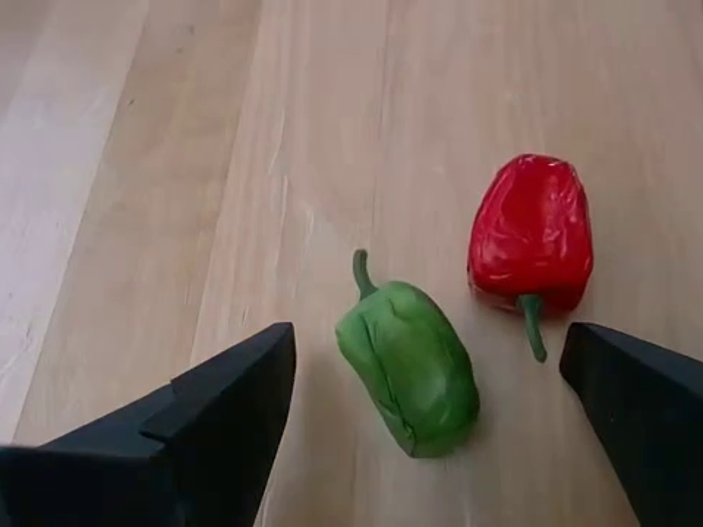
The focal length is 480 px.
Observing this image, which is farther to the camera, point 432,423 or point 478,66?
point 478,66

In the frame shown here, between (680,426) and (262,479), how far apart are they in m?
0.071

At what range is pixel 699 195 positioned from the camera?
103mm

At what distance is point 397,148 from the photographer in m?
0.127

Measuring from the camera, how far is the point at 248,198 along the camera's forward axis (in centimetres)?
13.2

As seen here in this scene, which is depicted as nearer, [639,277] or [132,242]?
[639,277]

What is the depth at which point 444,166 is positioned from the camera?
0.121 metres

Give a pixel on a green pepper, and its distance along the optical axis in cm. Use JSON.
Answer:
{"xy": [407, 365], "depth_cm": 9.0}

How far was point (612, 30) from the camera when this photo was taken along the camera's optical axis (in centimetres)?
12.5

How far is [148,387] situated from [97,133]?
85 mm

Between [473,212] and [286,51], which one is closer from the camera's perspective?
[473,212]

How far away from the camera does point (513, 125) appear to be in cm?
12.1

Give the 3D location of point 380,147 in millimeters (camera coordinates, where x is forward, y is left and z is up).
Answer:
(128, -8, 31)

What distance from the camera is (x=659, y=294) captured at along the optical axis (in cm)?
9.7

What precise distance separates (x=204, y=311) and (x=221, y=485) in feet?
0.187

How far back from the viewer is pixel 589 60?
0.403ft

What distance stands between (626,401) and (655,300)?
2.9cm

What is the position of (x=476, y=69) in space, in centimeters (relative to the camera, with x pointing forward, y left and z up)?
(13.0, -3.5, 5.4)
